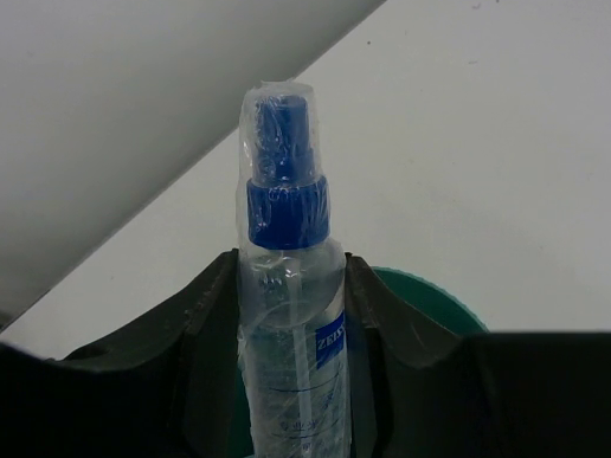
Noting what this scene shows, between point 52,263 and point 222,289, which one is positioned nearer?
point 222,289

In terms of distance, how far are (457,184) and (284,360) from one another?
0.254 meters

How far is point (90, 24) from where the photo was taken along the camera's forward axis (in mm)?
414

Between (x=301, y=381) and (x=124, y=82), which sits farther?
(x=124, y=82)

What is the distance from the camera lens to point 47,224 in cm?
50.8

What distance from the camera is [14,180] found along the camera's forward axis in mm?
458

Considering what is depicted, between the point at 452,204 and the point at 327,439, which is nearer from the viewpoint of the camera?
the point at 327,439

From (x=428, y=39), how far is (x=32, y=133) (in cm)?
38.9

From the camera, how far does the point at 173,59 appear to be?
47.8 centimetres

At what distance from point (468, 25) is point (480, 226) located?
21.7cm

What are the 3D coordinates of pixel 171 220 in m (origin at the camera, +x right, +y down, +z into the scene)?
(-0.123, -0.008, 0.428)

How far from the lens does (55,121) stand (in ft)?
1.467

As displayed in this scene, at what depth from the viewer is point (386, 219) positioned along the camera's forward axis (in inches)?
13.99

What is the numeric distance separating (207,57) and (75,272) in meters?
0.260

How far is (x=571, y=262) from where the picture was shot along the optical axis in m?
0.296

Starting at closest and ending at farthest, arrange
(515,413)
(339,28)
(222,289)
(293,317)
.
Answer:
(515,413), (222,289), (293,317), (339,28)

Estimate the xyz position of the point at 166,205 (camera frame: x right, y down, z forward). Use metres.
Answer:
(-0.131, -0.023, 0.439)

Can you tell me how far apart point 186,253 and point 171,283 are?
0.028 metres

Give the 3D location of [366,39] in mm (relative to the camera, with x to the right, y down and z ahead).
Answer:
(62, -192, 459)

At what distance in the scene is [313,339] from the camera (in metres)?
0.138

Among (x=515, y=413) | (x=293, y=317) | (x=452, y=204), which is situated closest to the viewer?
(x=515, y=413)

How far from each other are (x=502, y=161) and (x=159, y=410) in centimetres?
33.5

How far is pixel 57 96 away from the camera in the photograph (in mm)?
434
